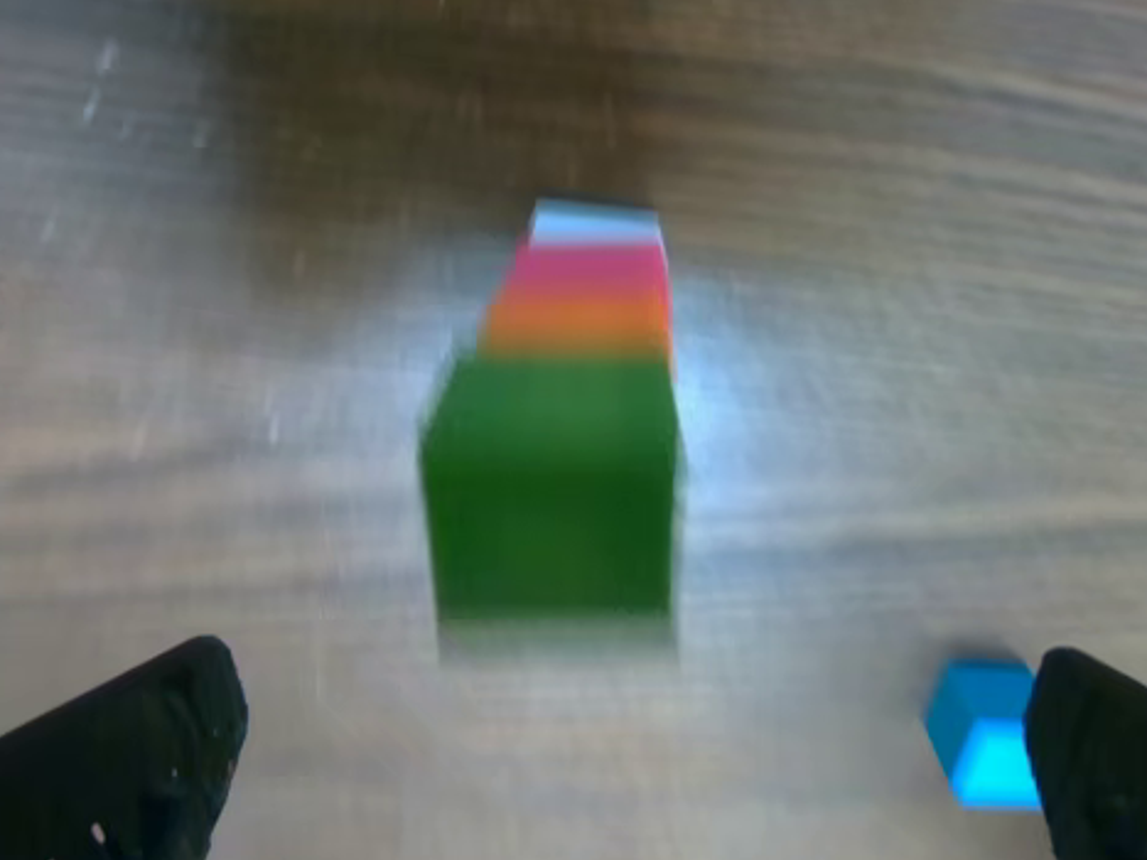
Question: Would the test x < width / 2 evaluate to true for the small blue cube seen at (978, 726)?
Answer: no

Question: In a horizontally flipped copy of this photo, is the green cube seen at (553, 492) to the left or right of the small blue cube seen at (978, 726)?
Answer: right

Question: A gripper starting at the camera moves straight at a fixed speed. Which of the small blue cube seen at (978, 726) or the green cube seen at (553, 492) takes less time to reach?
Answer: the green cube

